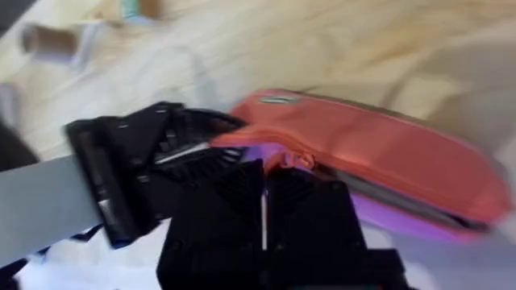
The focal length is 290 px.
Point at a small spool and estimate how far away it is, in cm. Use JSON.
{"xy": [49, 43], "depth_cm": 46.8}
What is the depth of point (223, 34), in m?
0.34
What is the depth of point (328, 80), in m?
0.28
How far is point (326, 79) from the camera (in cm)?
28.4
